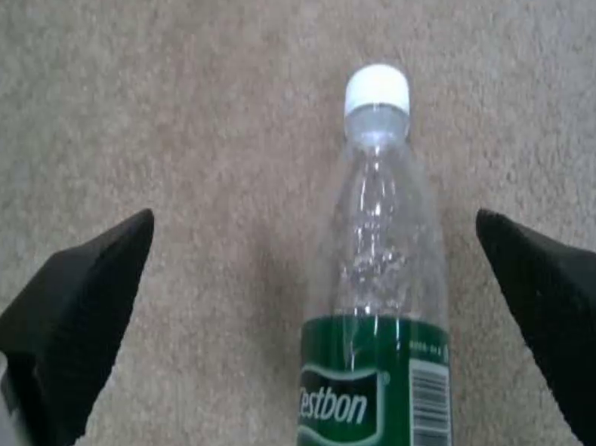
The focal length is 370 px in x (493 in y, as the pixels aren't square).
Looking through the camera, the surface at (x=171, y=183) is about 7.6in away.
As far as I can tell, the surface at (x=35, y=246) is 7.4in from the camera.
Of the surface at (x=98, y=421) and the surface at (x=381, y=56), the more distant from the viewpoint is the surface at (x=381, y=56).
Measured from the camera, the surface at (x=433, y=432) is 4.8in away.
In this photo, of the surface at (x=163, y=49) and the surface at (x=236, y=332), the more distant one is the surface at (x=163, y=49).
